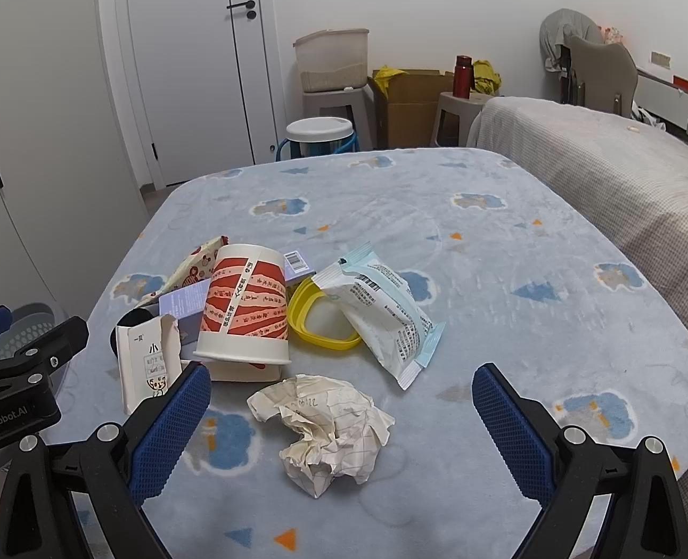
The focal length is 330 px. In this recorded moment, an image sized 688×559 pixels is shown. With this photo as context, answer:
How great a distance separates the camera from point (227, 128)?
1.658 meters

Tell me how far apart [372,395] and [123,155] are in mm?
1030

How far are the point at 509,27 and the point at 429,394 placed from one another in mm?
2106

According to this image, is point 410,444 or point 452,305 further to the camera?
point 452,305

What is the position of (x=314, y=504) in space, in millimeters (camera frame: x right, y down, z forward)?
(-18, 139, 167)

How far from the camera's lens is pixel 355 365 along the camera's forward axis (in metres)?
0.251

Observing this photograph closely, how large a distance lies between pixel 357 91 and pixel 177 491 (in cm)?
153.1

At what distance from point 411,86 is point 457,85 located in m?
0.254

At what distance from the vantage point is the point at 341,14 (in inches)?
50.87

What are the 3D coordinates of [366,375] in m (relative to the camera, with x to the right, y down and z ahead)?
(0.017, 0.074, 0.243)

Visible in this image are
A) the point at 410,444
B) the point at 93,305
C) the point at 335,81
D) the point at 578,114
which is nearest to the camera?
the point at 410,444

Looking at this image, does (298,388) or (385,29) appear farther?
(385,29)

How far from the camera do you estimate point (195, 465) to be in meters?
0.186

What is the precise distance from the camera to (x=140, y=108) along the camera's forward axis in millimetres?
1482

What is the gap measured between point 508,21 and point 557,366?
6.751 feet

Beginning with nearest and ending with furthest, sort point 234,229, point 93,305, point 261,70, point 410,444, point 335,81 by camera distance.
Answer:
point 410,444
point 234,229
point 93,305
point 335,81
point 261,70

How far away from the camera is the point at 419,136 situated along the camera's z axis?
57.17 inches

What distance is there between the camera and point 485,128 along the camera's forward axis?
2.967 feet

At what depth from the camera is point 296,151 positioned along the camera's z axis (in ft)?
4.100

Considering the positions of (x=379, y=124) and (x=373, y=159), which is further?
(x=379, y=124)

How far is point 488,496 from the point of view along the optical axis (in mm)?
158

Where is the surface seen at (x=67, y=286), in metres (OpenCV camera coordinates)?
(-0.648, 0.020, 0.565)

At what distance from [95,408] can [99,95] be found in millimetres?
905
